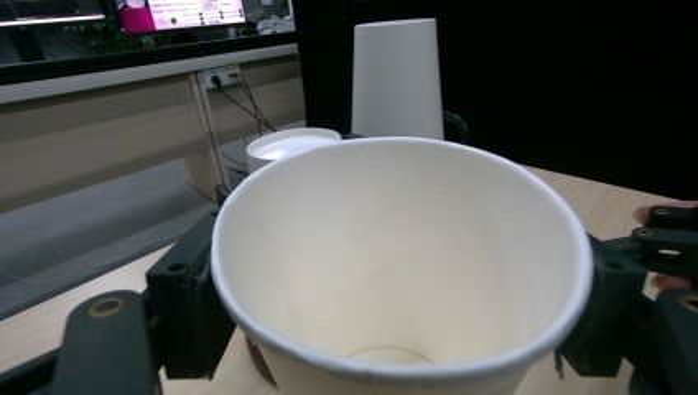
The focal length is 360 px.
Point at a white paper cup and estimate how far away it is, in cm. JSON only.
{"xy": [400, 250], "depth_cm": 10.3}
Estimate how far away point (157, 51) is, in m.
0.957
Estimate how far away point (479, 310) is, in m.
0.093
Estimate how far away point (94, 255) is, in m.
1.502
